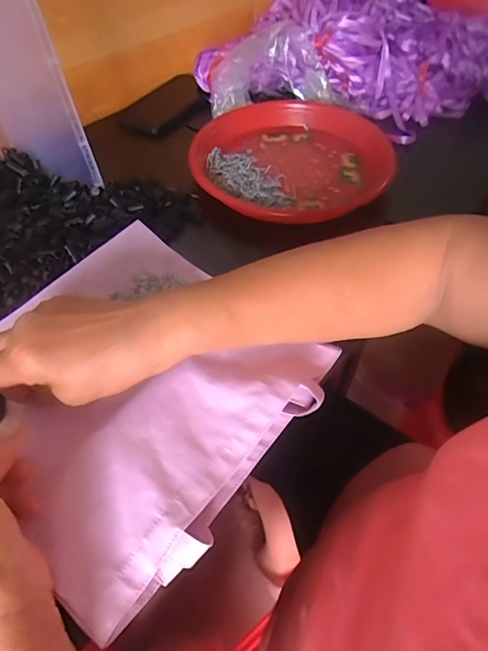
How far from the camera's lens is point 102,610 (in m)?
0.253

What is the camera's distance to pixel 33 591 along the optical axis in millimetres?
231

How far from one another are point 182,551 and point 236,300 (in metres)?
0.158

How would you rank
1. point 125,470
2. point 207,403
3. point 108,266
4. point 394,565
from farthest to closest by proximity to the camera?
1. point 108,266
2. point 207,403
3. point 125,470
4. point 394,565

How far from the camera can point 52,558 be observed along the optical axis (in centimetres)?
27.3

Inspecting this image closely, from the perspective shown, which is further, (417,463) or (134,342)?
(417,463)

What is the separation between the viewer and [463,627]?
188 millimetres

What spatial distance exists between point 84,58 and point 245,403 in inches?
21.16

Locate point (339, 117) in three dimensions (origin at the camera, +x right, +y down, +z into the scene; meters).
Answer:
(0.127, -0.276, 0.600)

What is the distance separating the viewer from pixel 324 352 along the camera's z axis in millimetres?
376

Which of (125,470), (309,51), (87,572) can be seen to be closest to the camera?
(87,572)

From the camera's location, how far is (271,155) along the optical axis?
0.575 meters

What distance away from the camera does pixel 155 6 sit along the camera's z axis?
2.200 ft

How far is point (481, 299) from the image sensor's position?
296 mm

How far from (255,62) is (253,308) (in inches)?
18.39

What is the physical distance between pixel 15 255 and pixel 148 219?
135 millimetres

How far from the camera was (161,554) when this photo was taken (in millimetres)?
266

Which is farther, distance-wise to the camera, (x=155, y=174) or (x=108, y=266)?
(x=155, y=174)

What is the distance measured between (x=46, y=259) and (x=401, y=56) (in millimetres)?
568

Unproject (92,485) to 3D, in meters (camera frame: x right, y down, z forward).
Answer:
(-0.099, 0.105, 0.296)

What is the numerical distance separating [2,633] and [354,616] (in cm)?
17.7

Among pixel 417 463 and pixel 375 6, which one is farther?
pixel 375 6

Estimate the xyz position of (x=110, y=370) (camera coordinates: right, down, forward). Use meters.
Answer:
(-0.086, 0.029, 0.291)
